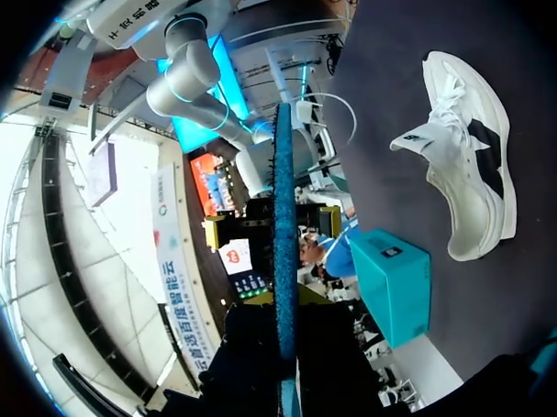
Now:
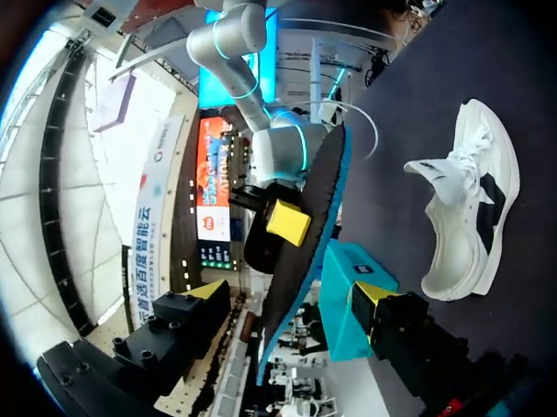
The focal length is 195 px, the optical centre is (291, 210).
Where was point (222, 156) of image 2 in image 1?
[223, 189]
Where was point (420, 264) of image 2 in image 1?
[442, 231]
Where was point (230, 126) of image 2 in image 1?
[221, 159]
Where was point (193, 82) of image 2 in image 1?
[169, 129]
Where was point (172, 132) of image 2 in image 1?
[167, 183]
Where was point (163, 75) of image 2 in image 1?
[139, 132]
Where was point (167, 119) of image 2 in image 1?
[158, 172]
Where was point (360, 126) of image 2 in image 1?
[339, 113]
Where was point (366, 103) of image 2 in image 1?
[337, 90]
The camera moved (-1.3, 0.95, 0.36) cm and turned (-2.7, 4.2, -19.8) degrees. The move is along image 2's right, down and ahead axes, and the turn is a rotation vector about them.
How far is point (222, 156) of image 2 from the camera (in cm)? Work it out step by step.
Match in image 1: (223, 189)
Lens distortion: too large to triangulate
Depth by eye ≈ 625.7 cm
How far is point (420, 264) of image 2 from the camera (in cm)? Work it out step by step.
Match in image 1: (442, 231)
Lens distortion: too large to triangulate
Depth by eye ≈ 35.4 cm
